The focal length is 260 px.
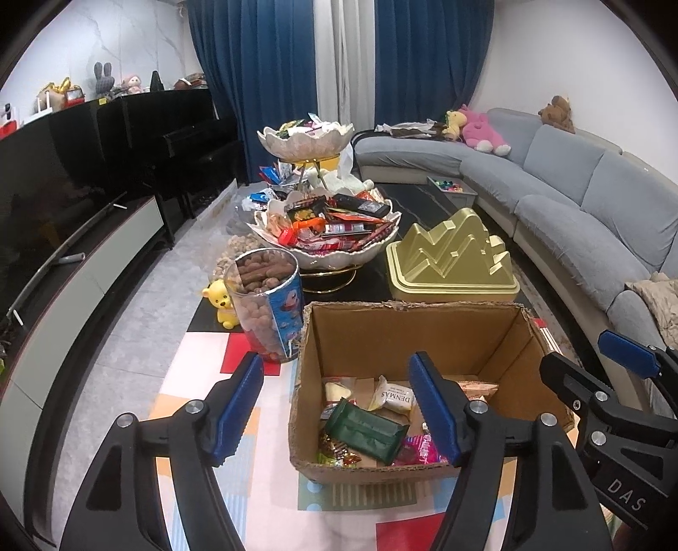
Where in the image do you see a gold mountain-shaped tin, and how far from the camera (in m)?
(454,263), 0.322 m

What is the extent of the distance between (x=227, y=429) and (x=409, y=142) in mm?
2009

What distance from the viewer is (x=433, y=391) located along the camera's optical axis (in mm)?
86

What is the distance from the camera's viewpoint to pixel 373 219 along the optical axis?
1.442ft

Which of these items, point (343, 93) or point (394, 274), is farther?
point (343, 93)

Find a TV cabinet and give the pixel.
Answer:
[85, 263]

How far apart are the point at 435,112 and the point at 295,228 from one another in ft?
8.295

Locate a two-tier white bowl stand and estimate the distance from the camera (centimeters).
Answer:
[326, 237], 43.1 centimeters

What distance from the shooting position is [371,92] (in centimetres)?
195.0

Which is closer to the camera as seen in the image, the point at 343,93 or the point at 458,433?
the point at 458,433

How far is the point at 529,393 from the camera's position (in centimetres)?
20.1

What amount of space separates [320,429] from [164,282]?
1.339 meters

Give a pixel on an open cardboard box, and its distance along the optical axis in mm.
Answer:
(415,331), 264 mm

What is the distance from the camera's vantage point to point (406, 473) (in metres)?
0.142

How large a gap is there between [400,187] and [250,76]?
2028mm

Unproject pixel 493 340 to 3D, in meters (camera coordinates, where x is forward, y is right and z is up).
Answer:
(0.271, 0.192, -0.064)

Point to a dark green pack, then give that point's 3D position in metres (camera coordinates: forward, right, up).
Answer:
[365,430], at (0.261, 0.033, -0.160)

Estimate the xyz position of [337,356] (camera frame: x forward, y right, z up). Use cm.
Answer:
(29.5, 0.1, -7.9)

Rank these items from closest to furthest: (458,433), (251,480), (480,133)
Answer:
(458,433), (251,480), (480,133)

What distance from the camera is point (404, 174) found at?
1677mm

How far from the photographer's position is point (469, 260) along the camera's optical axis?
12.46 inches

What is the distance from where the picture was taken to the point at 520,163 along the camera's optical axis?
1.514 meters
